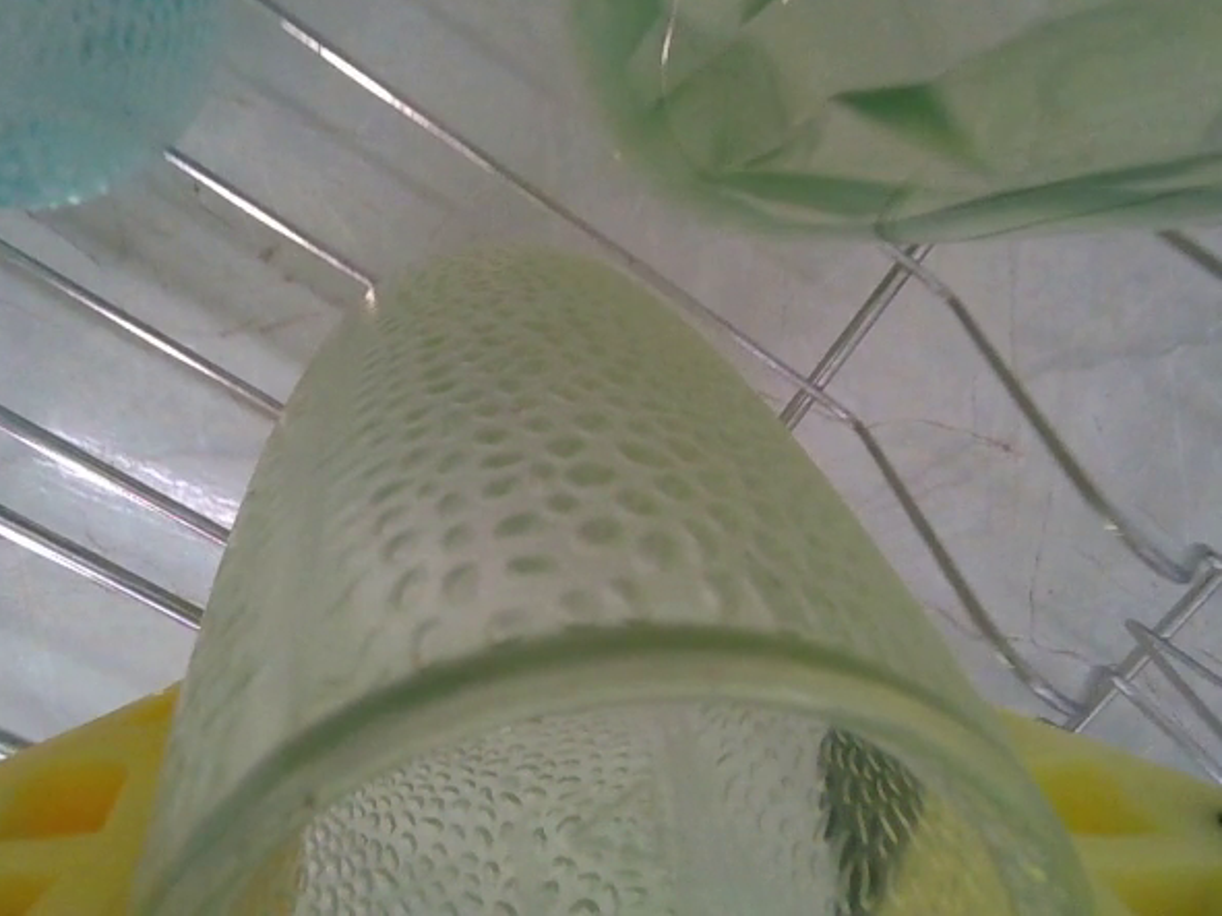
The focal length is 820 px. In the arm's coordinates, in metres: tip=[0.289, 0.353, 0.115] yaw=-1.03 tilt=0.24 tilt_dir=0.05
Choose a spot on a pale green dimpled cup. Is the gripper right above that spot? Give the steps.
Pale green dimpled cup: pixel (561, 606)
Spot straight below the gripper: (512, 470)
Gap right in the picture ≈ -0.003 m
Gap up in the picture ≈ 0.031 m (measured parallel to the ground, though from here the point appears below the landing spot)
Picture right, in the arm's axes = (cos(yaw), sin(yaw)) = (cos(-1.03), sin(-1.03)) = (0.515, -0.857)
Picture up, in the arm's axes = (-sin(yaw), cos(yaw)) = (0.857, 0.515)
Move = gap right * picture right + gap up * picture up = -0.003 * (0.515, -0.857) + 0.031 * (0.857, 0.515) = (0.025, 0.019) m
Target = tip + move = (0.289, 0.353) + (0.025, 0.019) = (0.314, 0.372) m
Distance to move = sqrt(0.025^2 + 0.019^2) = 0.031 m
Lined up (within 0.02 m)? 0.031 >= 0.02, so no
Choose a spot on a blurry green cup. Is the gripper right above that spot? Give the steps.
Blurry green cup: pixel (871, 69)
Spot straight below the gripper: (512, 470)
Gap right in the picture ≈ 0.078 m
Gap up in the picture ≈ 0.086 m
Picture right, in the arm's axes = (cos(yaw), sin(yaw)) = (cos(-1.03), sin(-1.03)) = (0.515, -0.857)
Picture up, in the arm's axes = (-sin(yaw), cos(yaw)) = (0.857, 0.515)
Move = gap right * picture right + gap up * picture up = 0.078 * (0.515, -0.857) + 0.086 * (0.857, 0.515) = (0.114, -0.023) m
Target = tip + move = (0.289, 0.353) + (0.114, -0.023) = (0.403, 0.330) m
Distance to move = sqrt(0.114^2 + (-0.023)^2) = 0.116 m
Lined up (within 0.02 m)? 0.116 >= 0.02, so no
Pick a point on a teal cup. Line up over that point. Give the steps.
Teal cup: pixel (34, 38)
Spot straight below the gripper: (512, 470)
Gap right in the picture ≈ -0.062 m
Gap up in the picture ≈ 0.081 m
Picture right, in the arm's axes = (cos(yaw), sin(yaw)) = (cos(-1.03), sin(-1.03)) = (0.515, -0.857)
Picture up, in the arm's axes = (-sin(yaw), cos(yaw)) = (0.857, 0.515)
Move = gap right * picture right + gap up * picture up = -0.062 * (0.515, -0.857) + 0.081 * (0.857, 0.515) = (0.037, 0.095) m
Target = tip + move = (0.289, 0.353) + (0.037, 0.095) = (0.326, 0.448) m
Distance to move = sqrt(0.037^2 + 0.095^2) = 0.102 m
Lined up to begin with (within 0.02 m)? 0.102 >= 0.02, so no
